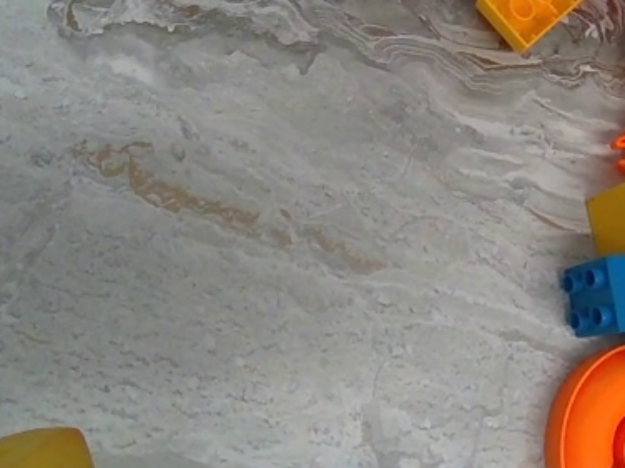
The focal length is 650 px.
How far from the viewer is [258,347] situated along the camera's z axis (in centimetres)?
25.1

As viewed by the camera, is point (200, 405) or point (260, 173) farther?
point (260, 173)

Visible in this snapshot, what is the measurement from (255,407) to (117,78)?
0.137m

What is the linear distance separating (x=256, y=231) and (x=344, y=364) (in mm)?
62

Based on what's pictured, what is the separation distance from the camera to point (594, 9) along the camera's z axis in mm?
322

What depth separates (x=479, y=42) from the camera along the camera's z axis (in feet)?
0.990

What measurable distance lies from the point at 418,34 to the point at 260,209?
0.369ft

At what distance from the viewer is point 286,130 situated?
0.895 ft

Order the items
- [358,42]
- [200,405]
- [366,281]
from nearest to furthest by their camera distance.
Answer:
[200,405], [366,281], [358,42]

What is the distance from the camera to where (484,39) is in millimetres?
303

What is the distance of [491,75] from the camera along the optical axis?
299mm

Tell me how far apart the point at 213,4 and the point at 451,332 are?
170 mm

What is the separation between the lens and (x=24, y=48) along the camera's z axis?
0.260 meters

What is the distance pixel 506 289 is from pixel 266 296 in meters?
0.103

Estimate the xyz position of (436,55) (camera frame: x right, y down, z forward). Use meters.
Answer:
(0.057, -0.083, 0.295)

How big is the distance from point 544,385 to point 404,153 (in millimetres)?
117

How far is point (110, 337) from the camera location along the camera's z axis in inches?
9.54

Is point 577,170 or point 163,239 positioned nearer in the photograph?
point 163,239

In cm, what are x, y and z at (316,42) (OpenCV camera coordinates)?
(0.2, -8.4, 28.4)

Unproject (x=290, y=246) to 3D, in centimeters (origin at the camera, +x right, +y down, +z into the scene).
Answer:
(-0.8, 0.5, 26.2)

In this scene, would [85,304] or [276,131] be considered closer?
[85,304]

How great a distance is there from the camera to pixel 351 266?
0.870 feet

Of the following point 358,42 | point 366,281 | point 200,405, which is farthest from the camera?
point 358,42
